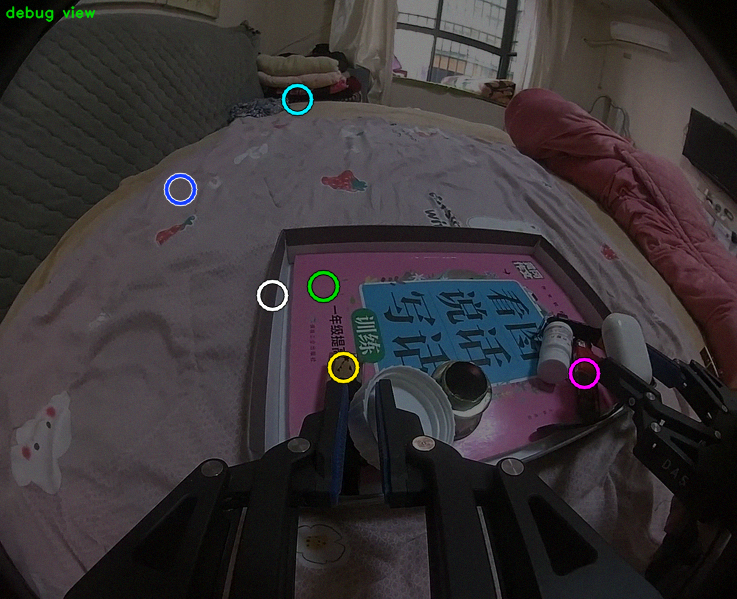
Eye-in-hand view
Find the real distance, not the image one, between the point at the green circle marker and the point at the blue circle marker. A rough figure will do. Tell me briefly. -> Just about 0.35 m.
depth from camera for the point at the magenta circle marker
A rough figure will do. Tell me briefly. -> The point at the magenta circle marker sits about 0.17 m away.
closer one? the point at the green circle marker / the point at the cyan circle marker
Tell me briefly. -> I'd say the point at the green circle marker.
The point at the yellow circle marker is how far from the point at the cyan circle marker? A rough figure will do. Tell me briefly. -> It comes to 1.80 m.
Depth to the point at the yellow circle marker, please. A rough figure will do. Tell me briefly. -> Approximately 0.16 m.
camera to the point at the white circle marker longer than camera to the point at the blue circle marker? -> no
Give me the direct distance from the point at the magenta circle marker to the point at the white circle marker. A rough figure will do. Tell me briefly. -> 0.25 m or so.
